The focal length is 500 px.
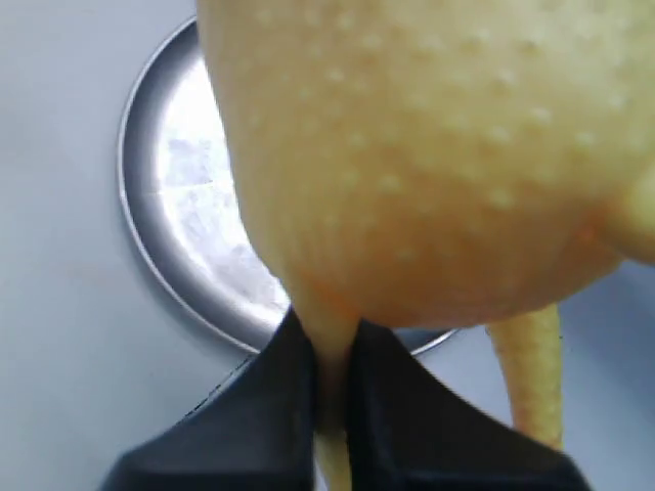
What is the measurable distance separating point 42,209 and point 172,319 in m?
0.097

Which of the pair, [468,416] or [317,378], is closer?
[468,416]

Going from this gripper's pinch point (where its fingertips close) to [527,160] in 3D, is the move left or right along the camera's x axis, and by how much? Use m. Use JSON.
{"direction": "right", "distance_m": 0.025}

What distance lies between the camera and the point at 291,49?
74mm

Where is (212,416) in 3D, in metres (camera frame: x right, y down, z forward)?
(-0.015, 0.026, 0.068)

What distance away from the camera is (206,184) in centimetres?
30.6

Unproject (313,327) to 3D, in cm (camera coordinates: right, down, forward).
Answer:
(-0.2, 2.0, 9.5)

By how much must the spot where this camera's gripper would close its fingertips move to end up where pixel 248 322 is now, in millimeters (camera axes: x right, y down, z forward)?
(-45, 25, 165)

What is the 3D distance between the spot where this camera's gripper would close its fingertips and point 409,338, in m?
0.195

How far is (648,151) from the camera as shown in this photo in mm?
69

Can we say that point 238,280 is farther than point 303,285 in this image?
Yes

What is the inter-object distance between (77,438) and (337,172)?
0.829ft

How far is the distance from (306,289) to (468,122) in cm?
3.9

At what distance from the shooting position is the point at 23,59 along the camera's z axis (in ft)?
1.029

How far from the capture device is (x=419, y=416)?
68 mm

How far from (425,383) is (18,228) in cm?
27.6

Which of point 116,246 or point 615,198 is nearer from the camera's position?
point 615,198

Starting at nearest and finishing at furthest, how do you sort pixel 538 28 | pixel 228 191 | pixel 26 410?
pixel 538 28 → pixel 26 410 → pixel 228 191

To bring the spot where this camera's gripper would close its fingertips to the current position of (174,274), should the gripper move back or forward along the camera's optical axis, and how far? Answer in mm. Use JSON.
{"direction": "forward", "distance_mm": 162}

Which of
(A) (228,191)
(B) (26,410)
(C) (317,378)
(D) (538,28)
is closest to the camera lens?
(D) (538,28)

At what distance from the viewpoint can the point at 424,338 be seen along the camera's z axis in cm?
30.6

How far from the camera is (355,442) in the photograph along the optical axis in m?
0.079

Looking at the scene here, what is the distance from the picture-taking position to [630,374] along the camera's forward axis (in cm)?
33.3

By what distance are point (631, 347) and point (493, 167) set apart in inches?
13.31

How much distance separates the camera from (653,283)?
0.359 m

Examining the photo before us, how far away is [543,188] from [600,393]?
12.40 inches

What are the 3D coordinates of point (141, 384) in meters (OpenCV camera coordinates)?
(-0.098, 0.086, 0.271)
